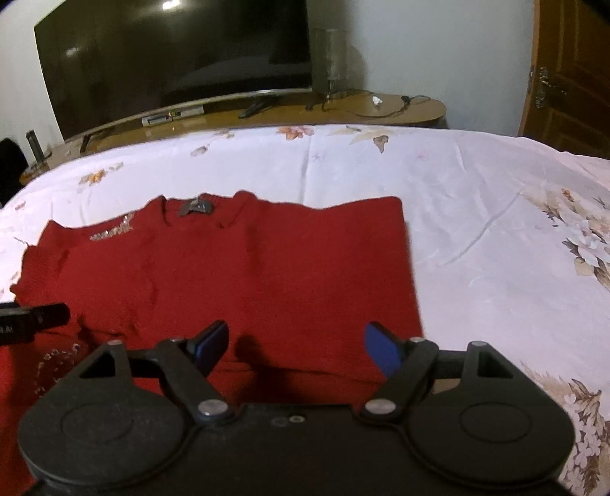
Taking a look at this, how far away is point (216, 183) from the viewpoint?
1.171ft

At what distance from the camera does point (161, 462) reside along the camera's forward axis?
37 mm

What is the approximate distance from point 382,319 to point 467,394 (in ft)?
0.392

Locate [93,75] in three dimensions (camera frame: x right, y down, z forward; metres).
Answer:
(-0.830, -0.736, 0.722)

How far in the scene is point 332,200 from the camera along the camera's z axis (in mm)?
311

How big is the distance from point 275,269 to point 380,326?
4.18 inches

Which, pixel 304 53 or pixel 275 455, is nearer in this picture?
pixel 275 455

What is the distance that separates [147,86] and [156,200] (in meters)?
0.831

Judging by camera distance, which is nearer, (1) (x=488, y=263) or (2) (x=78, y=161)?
(1) (x=488, y=263)

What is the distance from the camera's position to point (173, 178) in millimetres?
379

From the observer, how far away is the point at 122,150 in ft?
1.671

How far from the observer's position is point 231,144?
0.448m

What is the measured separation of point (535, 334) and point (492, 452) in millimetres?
206

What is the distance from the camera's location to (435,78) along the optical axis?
887mm

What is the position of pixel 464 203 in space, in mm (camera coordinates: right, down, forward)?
(196, -66, 292)

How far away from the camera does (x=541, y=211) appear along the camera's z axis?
277mm

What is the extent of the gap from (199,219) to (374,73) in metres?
1.029

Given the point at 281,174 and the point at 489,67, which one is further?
the point at 489,67

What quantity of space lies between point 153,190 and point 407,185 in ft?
1.130

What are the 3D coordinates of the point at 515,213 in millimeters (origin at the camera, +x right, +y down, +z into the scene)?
(271, -58, 278)

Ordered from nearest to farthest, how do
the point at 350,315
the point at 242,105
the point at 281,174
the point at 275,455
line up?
1. the point at 275,455
2. the point at 350,315
3. the point at 281,174
4. the point at 242,105

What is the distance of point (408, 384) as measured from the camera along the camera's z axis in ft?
0.212

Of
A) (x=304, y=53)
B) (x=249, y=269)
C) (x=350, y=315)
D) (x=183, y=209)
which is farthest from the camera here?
(x=304, y=53)
